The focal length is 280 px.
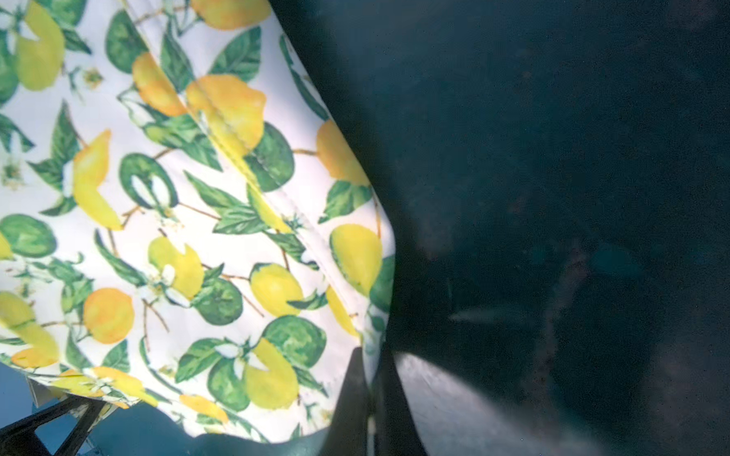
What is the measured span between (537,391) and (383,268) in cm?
5.2

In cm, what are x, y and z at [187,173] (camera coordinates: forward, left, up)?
(10.1, 6.6, 1.9)

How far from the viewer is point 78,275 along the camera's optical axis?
0.474ft

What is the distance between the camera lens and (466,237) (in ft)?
0.26

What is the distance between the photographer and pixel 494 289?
0.261 ft

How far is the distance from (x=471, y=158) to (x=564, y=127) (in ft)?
0.07

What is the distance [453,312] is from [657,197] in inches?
2.16

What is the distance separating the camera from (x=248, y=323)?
122 millimetres

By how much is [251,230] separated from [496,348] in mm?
90

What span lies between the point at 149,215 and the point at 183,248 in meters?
0.02

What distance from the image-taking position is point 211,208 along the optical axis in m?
0.10

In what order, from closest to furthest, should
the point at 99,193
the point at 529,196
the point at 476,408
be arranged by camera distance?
the point at 529,196 → the point at 476,408 → the point at 99,193

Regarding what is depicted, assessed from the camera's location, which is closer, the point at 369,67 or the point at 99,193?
the point at 369,67

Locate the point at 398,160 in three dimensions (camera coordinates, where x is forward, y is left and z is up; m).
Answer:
(0.085, -0.011, 0.020)

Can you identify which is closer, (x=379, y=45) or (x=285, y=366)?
(x=379, y=45)

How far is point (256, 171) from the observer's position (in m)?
0.09

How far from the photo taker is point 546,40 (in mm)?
59

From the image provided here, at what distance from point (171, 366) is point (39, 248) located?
0.09 metres

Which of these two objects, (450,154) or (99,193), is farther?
(99,193)

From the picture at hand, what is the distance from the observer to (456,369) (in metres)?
0.09

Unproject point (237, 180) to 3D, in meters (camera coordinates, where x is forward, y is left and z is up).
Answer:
(0.096, 0.045, 0.016)

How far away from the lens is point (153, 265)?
0.13 metres

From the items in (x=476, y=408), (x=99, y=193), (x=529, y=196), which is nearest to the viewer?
(x=529, y=196)
